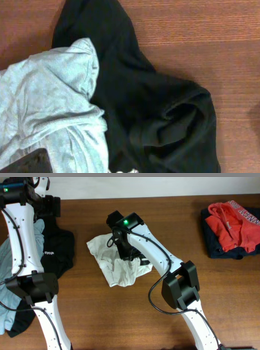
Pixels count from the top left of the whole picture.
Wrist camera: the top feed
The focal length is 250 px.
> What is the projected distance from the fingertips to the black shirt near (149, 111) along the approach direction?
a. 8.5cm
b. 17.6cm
b
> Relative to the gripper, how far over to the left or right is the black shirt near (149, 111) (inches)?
left: 0.7in
